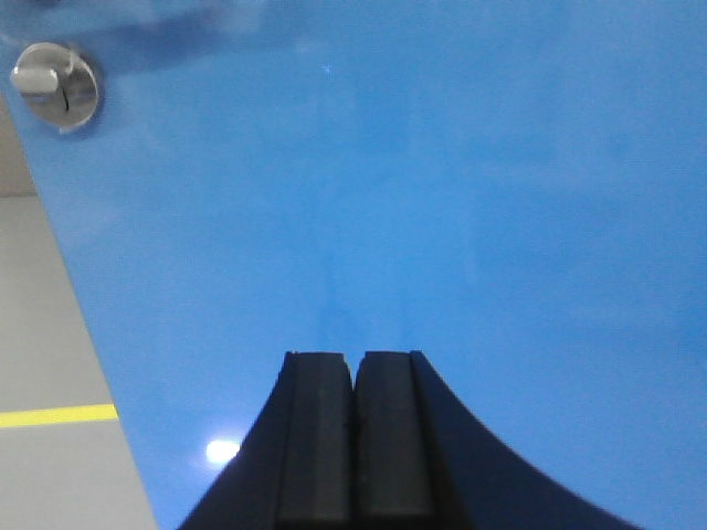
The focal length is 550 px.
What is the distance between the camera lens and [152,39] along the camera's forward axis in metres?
0.343

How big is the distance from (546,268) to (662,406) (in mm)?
178

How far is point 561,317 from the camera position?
431 millimetres

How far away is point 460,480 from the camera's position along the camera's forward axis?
72mm

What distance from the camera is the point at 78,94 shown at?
1.157ft

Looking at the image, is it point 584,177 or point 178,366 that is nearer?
point 584,177

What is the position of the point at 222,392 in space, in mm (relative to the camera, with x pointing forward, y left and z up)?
(483, 116, -128)

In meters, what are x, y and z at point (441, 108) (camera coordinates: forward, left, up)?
(0.358, -0.057, 0.091)

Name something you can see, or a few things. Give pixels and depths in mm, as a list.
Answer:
- thumb-turn [55, 84]: 338 mm
- door panel [387, 199]: 389 mm

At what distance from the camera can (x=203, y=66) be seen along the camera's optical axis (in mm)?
350

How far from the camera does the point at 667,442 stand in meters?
0.488

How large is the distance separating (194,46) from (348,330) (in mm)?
239

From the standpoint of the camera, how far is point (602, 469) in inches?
19.99

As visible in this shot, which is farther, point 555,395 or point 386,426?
point 555,395

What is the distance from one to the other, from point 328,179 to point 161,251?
5.58 inches

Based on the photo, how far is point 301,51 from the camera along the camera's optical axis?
34.4 centimetres

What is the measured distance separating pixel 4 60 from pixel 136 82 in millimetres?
84

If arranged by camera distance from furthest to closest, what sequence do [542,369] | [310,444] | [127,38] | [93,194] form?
[542,369], [93,194], [127,38], [310,444]
